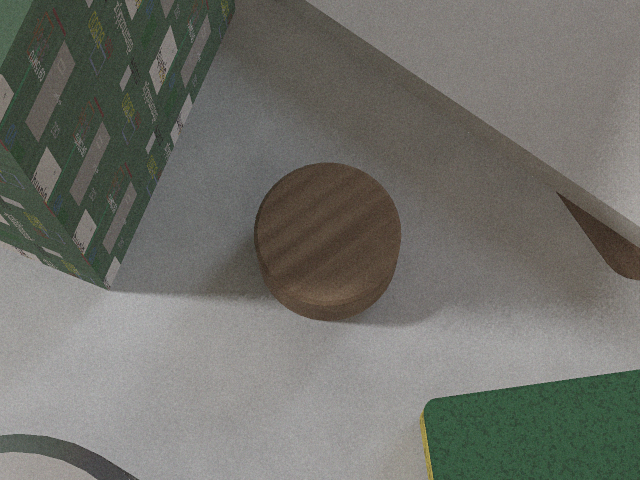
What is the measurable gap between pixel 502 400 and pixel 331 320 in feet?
0.187

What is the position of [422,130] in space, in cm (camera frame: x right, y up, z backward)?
(3.0, 3.2, -43.7)

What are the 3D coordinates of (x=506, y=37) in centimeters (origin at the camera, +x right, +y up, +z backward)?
(5.3, 5.8, -42.6)

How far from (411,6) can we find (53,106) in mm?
150

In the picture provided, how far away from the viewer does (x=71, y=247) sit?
0.377 metres

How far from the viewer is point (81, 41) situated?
310 mm

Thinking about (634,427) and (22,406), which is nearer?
(634,427)

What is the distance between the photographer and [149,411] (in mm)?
418

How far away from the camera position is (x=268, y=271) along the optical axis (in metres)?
0.402

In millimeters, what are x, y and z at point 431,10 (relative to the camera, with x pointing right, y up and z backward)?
(32, 66, -428)

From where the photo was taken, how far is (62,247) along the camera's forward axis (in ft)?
1.255

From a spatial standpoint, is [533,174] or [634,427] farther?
[533,174]

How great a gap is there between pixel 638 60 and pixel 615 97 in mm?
13

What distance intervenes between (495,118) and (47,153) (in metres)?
0.150

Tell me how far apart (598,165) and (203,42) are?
11.7 centimetres

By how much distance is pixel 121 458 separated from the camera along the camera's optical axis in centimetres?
41.5

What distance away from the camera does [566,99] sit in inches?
16.58

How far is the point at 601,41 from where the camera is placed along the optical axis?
42.5cm

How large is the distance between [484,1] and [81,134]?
144mm

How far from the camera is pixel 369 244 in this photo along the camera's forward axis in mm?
403
